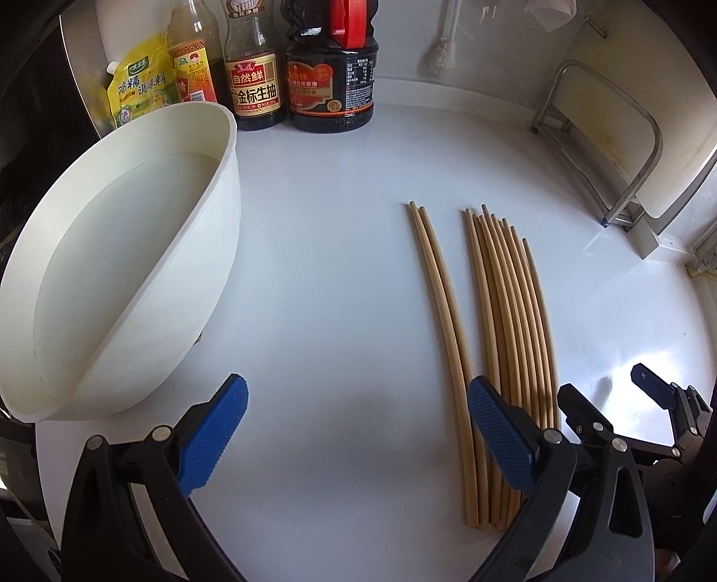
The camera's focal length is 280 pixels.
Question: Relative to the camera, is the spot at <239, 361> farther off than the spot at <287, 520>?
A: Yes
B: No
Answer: A: Yes

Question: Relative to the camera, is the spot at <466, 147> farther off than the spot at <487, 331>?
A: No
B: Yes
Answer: B: Yes

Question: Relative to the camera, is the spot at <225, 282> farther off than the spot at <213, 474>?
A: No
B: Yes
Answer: B: Yes

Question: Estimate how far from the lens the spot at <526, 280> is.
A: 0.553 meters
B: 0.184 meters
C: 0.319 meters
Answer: B: 0.184 meters

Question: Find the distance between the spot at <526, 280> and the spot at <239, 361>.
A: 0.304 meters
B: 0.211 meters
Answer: B: 0.211 meters

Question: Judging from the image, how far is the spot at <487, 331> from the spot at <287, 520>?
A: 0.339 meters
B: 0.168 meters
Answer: B: 0.168 meters

